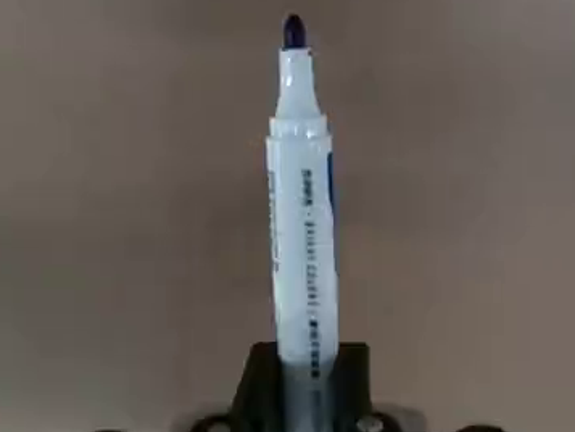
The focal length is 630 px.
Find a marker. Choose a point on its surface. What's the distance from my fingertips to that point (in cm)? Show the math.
Where the fingertips would meet: pixel (314, 369), depth ≈ 15.6 cm
Marker: pixel (298, 139), depth ≈ 13.5 cm
Forward = object depth - fingertip depth = 13.5 - 15.6 = -2.1 cm
Right of the fingertips ≈ -0.2 cm
Down from the fingertips ≈ -5.7 cm
Straight-line distance = sqrt(forward^2 + right^2 + down^2) = sqrt((-2.1)^2 + (-0.2)^2 + (-5.7)^2) = 6.1 cm
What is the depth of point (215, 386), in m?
0.339
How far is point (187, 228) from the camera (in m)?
0.311
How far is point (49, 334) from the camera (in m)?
0.346
